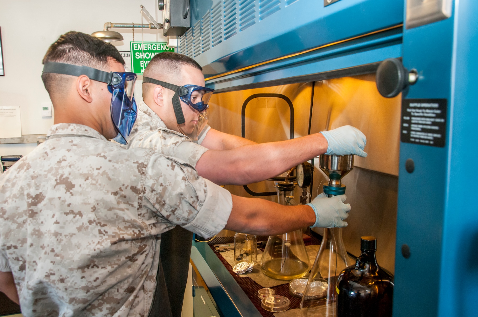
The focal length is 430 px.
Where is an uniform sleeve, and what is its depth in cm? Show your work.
Location: (186, 196)
Opposite edges: (146, 168), (225, 224)
Apparent size = sqrt((225 - 146)**2 + (224 - 168)**2) = 97 px
Physical size ~ 23.5 cm
Depth = focal length * physical size / apparent size = 430 * 23.5 / 97 = 104.2 cm
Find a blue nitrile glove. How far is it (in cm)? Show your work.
Location: (345, 141)
Opposite edges: (320, 132), (365, 143)
Apparent size = sqrt((365 - 320)**2 + (143 - 132)**2) = 46 px
Physical size ~ 13.6 cm
Depth = focal length * physical size / apparent size = 430 * 13.6 / 46 = 127.1 cm
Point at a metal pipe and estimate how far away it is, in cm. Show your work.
Location: (131, 25)
Opposite edges: (103, 25), (162, 26)
Apparent size = sqrt((162 - 103)**2 + (26 - 25)**2) = 59 px
Physical size ~ 40.2 cm
Depth = focal length * physical size / apparent size = 430 * 40.2 / 59 = 293.0 cm
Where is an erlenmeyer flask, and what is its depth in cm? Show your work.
Location: (285, 246)
Opposite edges: (285, 278), (286, 181)
Apparent size = sqrt((286 - 285)**2 + (278 - 181)**2) = 97 px
Physical size ~ 33.2 cm
Depth = focal length * physical size / apparent size = 430 * 33.2 / 97 = 147.2 cm
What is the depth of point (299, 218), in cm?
120.8
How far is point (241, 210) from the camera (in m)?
1.115
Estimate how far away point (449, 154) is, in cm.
72.5
